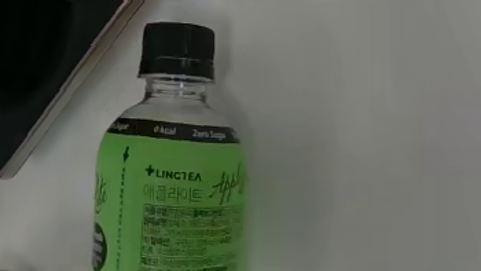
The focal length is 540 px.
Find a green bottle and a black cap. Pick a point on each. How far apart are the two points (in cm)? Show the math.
Green bottle: pixel (169, 194), depth ≈ 20.0 cm
Black cap: pixel (162, 47), depth ≈ 21.3 cm
Difference across the image ≈ 5.8 cm
Depth difference = 21.3 - 20.0 = 1.3 cm
Total distance = √(difference across the image² + depth difference²) = √(5.8² + 1.3²) = 5.9 cm
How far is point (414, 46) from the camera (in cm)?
21.5
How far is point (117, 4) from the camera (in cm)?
23.0
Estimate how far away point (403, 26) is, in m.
0.22
